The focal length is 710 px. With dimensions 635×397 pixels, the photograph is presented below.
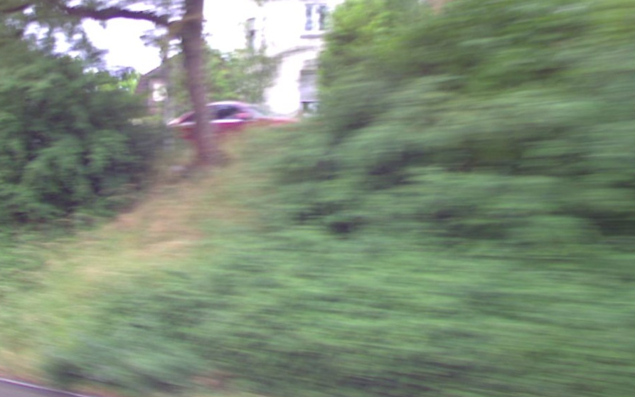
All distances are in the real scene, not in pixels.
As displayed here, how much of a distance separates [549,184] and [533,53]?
1559 mm

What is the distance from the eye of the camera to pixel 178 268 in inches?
380

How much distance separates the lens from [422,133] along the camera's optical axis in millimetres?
7497

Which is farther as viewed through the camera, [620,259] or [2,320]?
[2,320]

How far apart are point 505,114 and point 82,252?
7159 millimetres

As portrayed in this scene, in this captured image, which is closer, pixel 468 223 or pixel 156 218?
pixel 468 223

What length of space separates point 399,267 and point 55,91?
811 cm

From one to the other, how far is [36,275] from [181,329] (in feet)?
14.0

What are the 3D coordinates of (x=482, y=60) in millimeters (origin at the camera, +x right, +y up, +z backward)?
(1763, 1457, -8211)

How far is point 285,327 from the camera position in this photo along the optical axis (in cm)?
656

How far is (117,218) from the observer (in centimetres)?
1240

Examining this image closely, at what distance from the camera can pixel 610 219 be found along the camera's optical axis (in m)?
6.51

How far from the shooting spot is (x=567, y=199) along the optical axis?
21.5 ft

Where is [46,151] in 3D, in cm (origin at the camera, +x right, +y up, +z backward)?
(-484, 84, -1218)

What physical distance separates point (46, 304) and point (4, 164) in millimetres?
3323

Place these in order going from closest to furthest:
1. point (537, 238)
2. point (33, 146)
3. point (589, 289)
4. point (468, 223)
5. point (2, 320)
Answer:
point (589, 289), point (537, 238), point (468, 223), point (2, 320), point (33, 146)

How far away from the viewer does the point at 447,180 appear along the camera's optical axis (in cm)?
649

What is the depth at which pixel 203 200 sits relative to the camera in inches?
454

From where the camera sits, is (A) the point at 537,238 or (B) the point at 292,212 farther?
(B) the point at 292,212

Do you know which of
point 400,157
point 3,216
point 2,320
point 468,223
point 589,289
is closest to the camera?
point 589,289

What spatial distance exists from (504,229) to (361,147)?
2.04m

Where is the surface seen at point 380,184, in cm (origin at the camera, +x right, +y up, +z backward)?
(66, 14, -793)

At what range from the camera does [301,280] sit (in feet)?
20.9
